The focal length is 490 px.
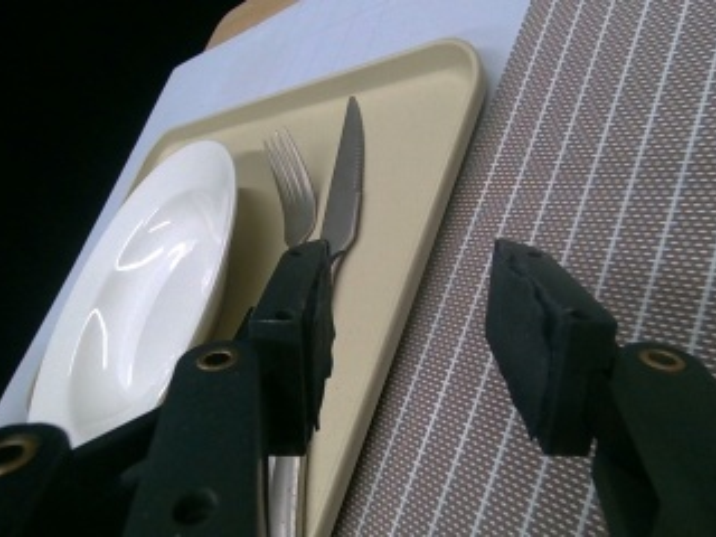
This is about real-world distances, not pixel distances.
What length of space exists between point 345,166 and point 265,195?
2.73 inches

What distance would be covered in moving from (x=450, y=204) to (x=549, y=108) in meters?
0.049

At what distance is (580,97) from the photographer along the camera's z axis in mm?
165

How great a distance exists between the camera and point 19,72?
585mm

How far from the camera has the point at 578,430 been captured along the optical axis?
77 millimetres

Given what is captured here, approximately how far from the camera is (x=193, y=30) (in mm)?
693

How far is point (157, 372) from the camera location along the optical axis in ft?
0.943

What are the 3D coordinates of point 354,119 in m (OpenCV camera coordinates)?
(-0.001, -0.077, 0.252)

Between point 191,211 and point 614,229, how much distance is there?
0.832 ft

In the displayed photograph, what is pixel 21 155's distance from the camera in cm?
58.7

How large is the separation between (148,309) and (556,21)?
0.289m

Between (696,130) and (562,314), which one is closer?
(562,314)

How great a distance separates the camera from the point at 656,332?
4.74 inches

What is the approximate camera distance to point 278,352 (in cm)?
7.8

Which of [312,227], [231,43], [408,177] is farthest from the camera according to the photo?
[231,43]

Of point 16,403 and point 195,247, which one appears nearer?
point 195,247

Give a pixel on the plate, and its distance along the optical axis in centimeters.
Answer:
(139, 291), 33.7 centimeters

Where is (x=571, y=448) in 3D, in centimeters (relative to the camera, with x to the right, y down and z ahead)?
(3.5, 3.0, 7.8)
